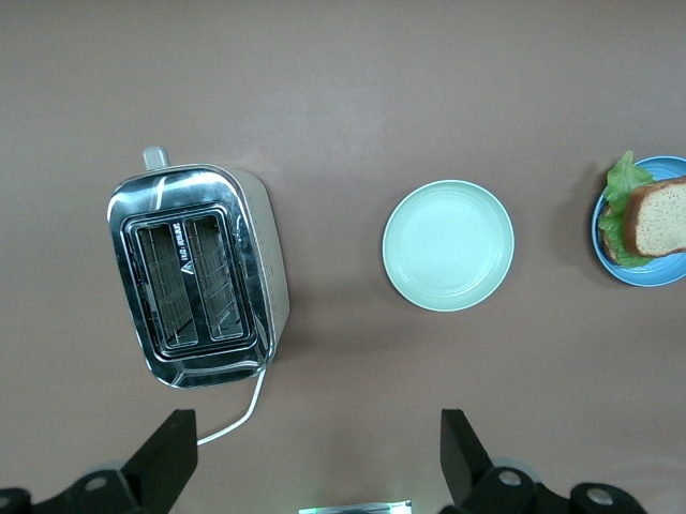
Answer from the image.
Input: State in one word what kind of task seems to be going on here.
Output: Cooking
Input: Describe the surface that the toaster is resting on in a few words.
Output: A plain greyish-brown surface
Input: So how far away from us is the spot at pixel (16, 247) in this picture? (in inches) Leave out the unit.
Output: 24.4
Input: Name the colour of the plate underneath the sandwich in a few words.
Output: Blue
